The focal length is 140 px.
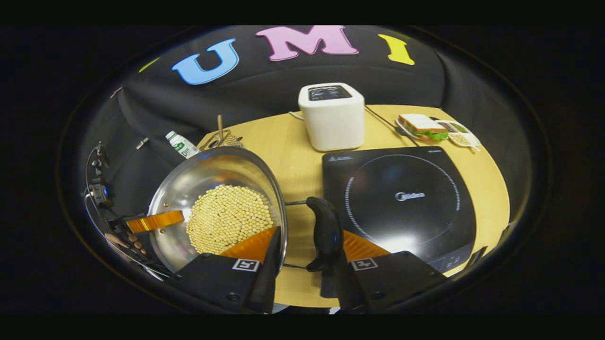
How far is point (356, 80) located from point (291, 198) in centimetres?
64.2

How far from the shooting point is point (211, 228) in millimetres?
183

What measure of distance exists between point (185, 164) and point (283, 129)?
34.6cm

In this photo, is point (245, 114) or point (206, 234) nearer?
point (206, 234)

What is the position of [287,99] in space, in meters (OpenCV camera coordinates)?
(-0.076, -0.444, 0.574)

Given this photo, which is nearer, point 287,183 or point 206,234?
point 206,234

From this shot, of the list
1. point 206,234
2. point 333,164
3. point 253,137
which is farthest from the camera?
point 253,137

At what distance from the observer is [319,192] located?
0.28m

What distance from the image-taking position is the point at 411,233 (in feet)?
0.48

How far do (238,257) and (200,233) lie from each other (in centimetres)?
17.0

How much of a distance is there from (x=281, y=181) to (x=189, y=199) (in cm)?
20.7

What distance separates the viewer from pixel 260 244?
0.339 feet

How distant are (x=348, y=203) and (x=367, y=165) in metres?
0.09

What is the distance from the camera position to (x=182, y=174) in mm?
182

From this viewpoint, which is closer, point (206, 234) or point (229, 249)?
point (229, 249)

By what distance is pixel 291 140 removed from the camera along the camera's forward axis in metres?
0.40

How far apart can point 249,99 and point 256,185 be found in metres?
0.61

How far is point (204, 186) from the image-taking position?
21.3 cm

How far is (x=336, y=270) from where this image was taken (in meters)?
0.08

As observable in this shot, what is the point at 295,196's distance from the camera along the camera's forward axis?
0.936ft

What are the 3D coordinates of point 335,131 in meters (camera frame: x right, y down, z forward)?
(0.068, -0.117, 0.275)

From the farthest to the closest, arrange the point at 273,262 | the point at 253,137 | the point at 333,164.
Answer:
the point at 253,137
the point at 333,164
the point at 273,262

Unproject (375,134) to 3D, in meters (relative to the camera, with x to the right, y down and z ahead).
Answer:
(0.202, -0.146, 0.337)
